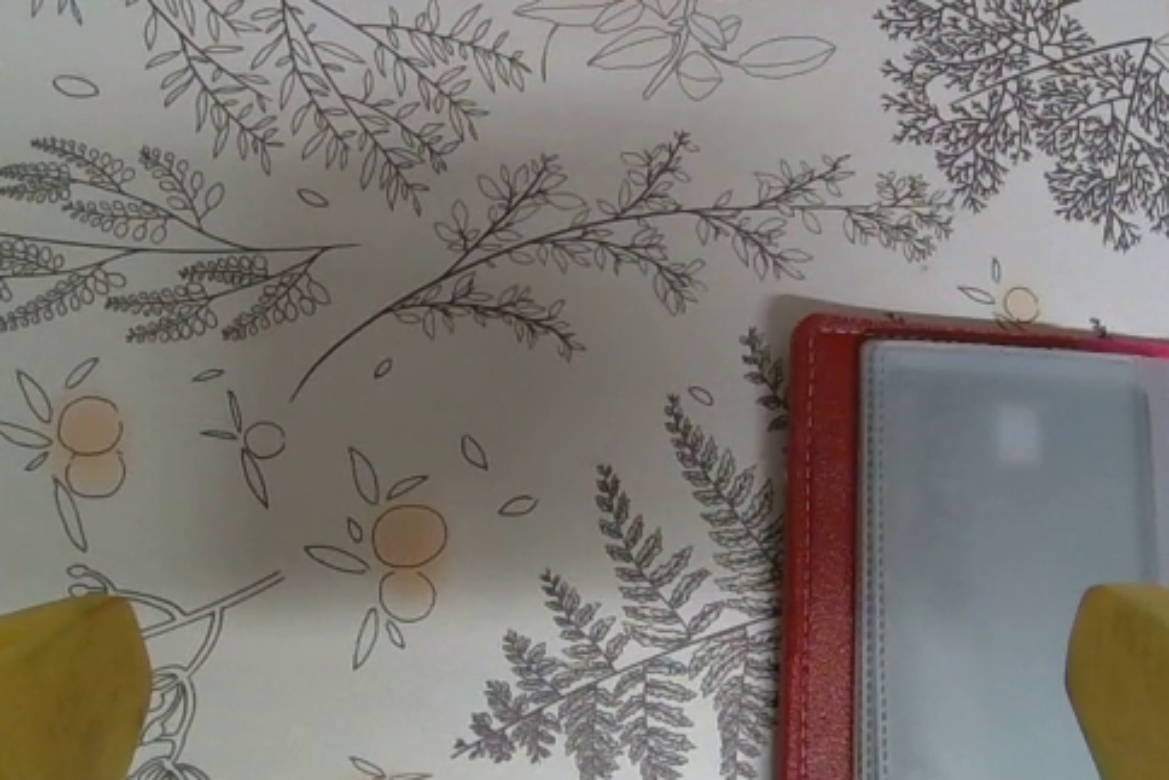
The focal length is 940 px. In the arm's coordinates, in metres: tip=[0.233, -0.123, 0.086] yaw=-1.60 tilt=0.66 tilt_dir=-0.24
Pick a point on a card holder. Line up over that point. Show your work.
Card holder: pixel (1020, 600)
Going straight down, the gripper lands at: (542, 566)
Gap right in the image ≈ 0.084 m
Gap up in the image ≈ -0.008 m
Image right, in the arm's axes = (cos(yaw), sin(yaw)) = (cos(-1.60), sin(-1.60)) = (-0.029, -1.000)
Image up, in the arm's axes = (-sin(yaw), cos(yaw)) = (1.000, -0.029)
Move = gap right * image right + gap up * image up = 0.084 * (-0.029, -1.000) + (-0.008) * (1.000, -0.029) = (-0.010, -0.084) m
Goal = tip + move = (0.233, -0.123) + (-0.010, -0.084) = (0.223, -0.207) m
Distance to move = sqrt((-0.010)^2 + (-0.084)^2) = 0.085 m
Already lined up (within 0.02 m)? 0.085 >= 0.02, so no
